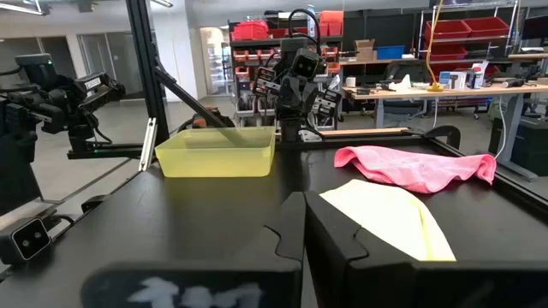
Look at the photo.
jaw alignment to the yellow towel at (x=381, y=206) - 6 inches right, 6 inches down
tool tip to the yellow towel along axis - 10 inches
